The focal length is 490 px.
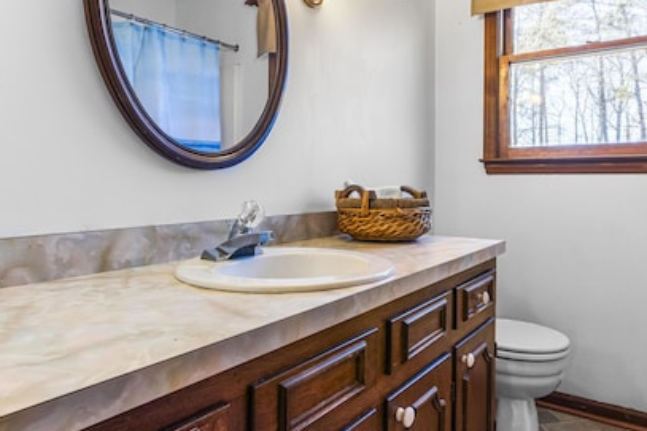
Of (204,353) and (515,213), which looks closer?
(204,353)

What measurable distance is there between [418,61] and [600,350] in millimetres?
1630

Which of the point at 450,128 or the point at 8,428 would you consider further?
the point at 450,128

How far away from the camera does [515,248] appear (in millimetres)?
2426

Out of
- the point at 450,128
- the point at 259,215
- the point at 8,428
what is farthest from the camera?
the point at 450,128

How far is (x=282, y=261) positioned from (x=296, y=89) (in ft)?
2.11

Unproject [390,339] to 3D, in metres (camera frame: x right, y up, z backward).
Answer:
(0.15, -0.27, -1.06)

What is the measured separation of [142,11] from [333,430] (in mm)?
1039

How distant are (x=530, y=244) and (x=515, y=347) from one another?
66cm

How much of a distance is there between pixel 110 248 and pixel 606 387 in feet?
7.22

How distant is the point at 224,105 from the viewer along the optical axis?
55.4 inches

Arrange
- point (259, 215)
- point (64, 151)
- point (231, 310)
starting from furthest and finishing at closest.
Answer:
point (259, 215) > point (64, 151) > point (231, 310)

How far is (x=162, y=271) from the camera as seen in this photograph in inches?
45.2

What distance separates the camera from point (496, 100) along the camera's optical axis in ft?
7.95

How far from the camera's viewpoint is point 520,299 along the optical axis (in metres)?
2.43

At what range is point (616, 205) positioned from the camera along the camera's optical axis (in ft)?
7.05

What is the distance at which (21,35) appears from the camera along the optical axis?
38.8 inches

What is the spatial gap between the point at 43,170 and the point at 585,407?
7.84ft

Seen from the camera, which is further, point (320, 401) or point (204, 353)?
point (320, 401)

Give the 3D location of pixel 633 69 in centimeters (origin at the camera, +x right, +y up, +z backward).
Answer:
(139, 66, -210)

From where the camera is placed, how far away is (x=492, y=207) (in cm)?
247

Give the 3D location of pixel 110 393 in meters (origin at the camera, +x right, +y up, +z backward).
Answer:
(-0.22, -0.18, -0.53)

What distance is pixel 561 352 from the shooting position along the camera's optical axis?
1.91 meters
